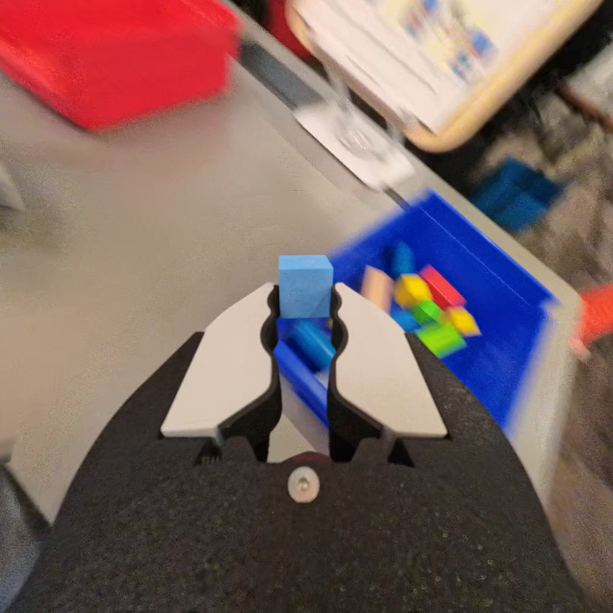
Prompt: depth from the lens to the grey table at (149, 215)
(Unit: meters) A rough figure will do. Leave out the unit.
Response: 0.32

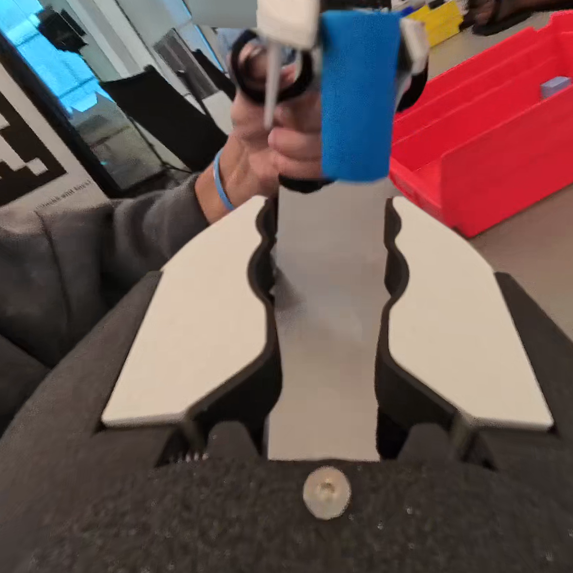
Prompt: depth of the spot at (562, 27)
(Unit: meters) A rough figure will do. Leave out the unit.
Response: 0.40

